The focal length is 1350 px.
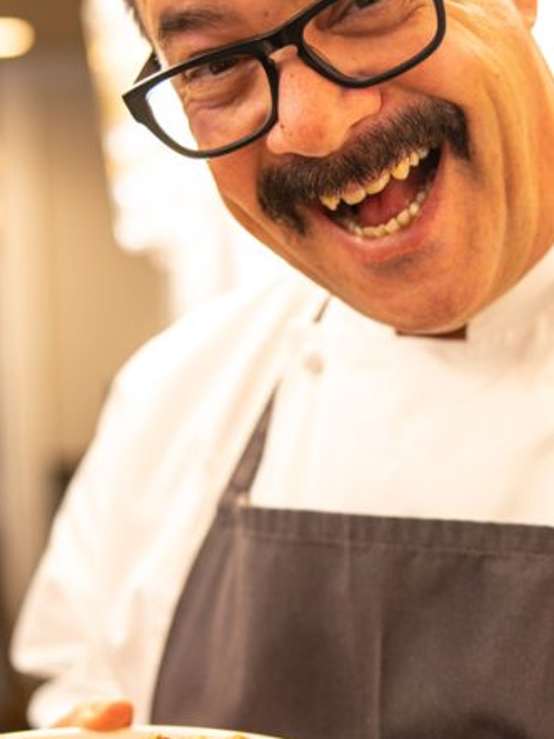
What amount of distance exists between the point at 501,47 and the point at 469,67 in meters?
0.04

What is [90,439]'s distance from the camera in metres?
1.07

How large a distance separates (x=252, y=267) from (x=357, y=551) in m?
0.26

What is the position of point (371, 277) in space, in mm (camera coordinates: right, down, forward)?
(57, -55, 817)

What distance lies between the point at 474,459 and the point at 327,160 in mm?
227

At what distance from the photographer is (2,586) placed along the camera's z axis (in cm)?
107

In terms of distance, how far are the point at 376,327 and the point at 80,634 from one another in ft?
1.15

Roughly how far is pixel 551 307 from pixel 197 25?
0.96 feet

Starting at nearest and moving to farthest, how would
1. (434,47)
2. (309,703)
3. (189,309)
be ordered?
(434,47)
(309,703)
(189,309)

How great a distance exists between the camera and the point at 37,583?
42.0 inches

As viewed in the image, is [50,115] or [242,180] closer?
[242,180]

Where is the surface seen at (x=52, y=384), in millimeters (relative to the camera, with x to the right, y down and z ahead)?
(-172, 12, 1056)

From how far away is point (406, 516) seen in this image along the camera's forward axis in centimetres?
88

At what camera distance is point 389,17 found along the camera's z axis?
75 cm

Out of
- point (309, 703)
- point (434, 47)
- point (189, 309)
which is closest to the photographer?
point (434, 47)

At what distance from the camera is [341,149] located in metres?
0.76

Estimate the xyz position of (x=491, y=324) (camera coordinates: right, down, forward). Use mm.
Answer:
(142, -30, 890)

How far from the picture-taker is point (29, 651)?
3.51 feet

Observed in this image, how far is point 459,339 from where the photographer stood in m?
0.92

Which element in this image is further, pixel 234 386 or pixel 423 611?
pixel 234 386

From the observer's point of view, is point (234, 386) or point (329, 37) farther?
point (234, 386)

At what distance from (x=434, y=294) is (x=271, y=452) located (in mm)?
219

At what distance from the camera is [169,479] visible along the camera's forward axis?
104cm
